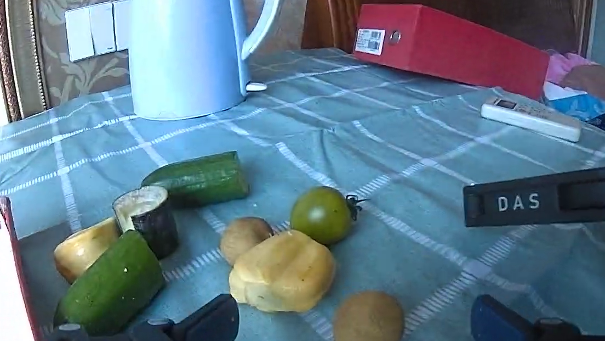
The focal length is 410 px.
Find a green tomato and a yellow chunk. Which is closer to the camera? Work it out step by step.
Green tomato: at (321, 215), depth ≈ 22.8 cm
Yellow chunk: at (285, 272), depth ≈ 18.2 cm
Compare the depths: 18.2 < 22.8
Answer: yellow chunk
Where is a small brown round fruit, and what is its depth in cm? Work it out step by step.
Location: (368, 324)
Endpoints: (332, 324), (404, 324)
Apparent span = 404 - 332 = 72 px
True span ≈ 3.0 cm
Depth = focal length * true span / apparent span = 410 * 3.0 / 72 = 17.1 cm
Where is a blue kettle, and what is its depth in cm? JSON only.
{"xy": [189, 16], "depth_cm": 39.2}
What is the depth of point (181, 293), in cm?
19.7
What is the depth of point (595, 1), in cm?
248.8
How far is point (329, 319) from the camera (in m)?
0.189
